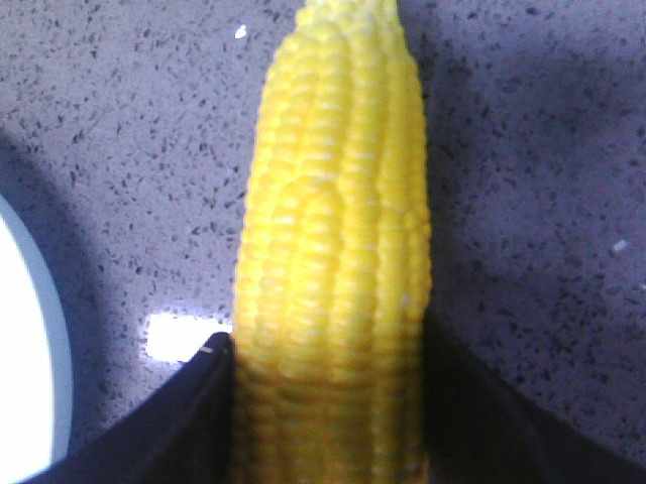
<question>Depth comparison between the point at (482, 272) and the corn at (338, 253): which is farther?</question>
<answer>point at (482, 272)</answer>
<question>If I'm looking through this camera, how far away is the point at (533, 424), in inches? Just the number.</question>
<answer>2.9</answer>
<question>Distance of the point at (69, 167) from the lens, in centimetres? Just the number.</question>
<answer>16.0</answer>
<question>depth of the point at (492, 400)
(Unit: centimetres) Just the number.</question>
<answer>7.9</answer>
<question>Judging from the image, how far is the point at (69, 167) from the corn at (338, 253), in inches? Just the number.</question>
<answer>4.2</answer>
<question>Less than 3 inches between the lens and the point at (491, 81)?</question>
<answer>No</answer>
